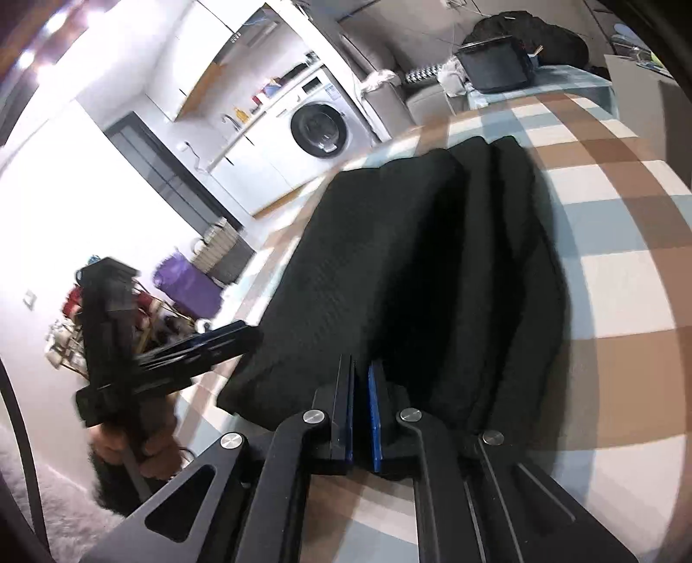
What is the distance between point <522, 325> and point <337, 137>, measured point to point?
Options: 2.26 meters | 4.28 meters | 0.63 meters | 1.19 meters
2.26 meters
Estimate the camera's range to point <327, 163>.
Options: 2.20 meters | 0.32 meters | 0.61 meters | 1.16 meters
2.20 meters
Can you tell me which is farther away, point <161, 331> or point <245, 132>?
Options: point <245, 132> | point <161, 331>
point <245, 132>
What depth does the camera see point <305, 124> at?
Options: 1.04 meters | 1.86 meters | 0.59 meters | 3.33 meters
1.86 meters
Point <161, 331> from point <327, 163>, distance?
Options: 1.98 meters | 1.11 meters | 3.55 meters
1.98 meters
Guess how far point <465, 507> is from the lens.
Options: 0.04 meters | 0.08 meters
0.04 meters
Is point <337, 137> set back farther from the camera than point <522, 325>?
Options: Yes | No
Yes
